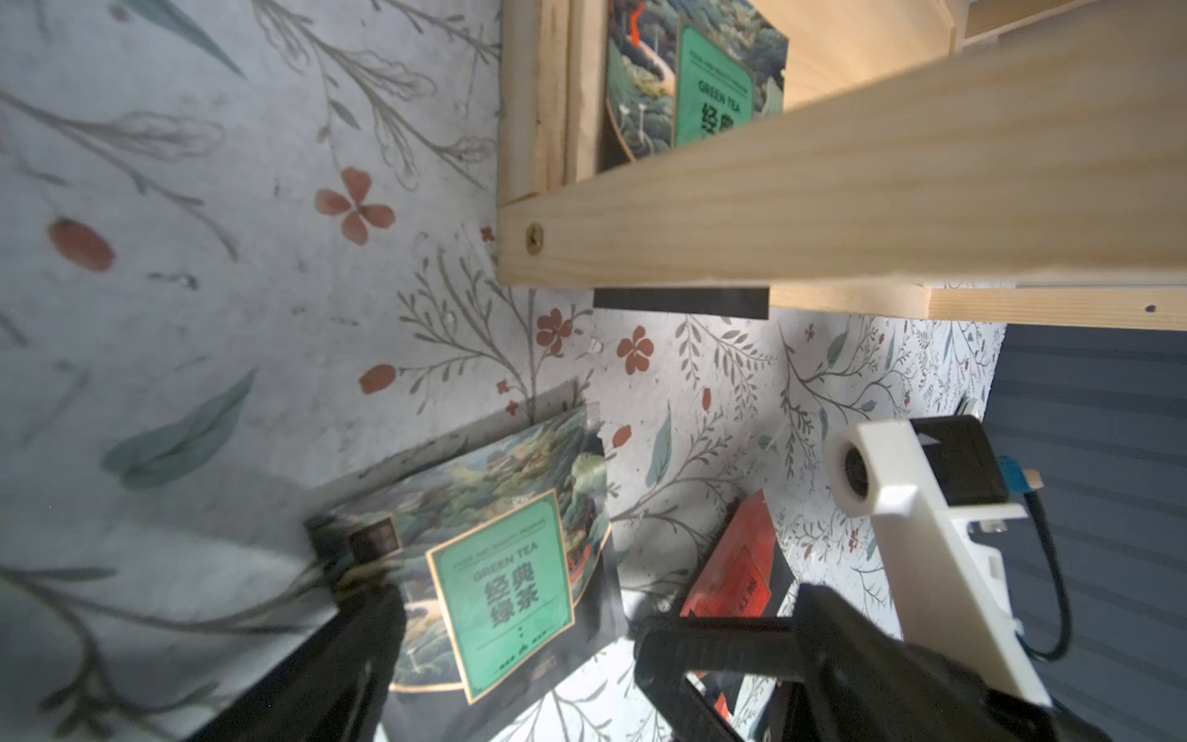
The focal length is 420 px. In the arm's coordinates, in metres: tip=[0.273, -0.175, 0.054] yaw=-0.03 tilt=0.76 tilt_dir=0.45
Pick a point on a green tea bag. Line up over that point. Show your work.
Green tea bag: at (507, 579)
Spot straight below the gripper: (510, 535)
Offset right in the image: about -0.001 m
Offset up in the image: about -0.013 m
Image right, in the arm's axes = (cos(yaw), sin(yaw)) = (cos(-0.03), sin(-0.03)) = (1.000, -0.030)
Image up, in the arm's axes = (-sin(yaw), cos(yaw)) = (0.030, 1.000)
Move = offset right * image right + offset up * image up = -0.001 * (1.000, -0.030) + (-0.013) * (0.030, 1.000) = (-0.001, -0.013) m
New position = tip + move = (0.273, -0.175) + (-0.001, -0.013) = (0.272, -0.188) m
Length of the move = sqrt((-0.001)^2 + (-0.013)^2) = 0.013 m
Lined up before the move (within 0.02 m)? 0.013 < 0.02, so yes
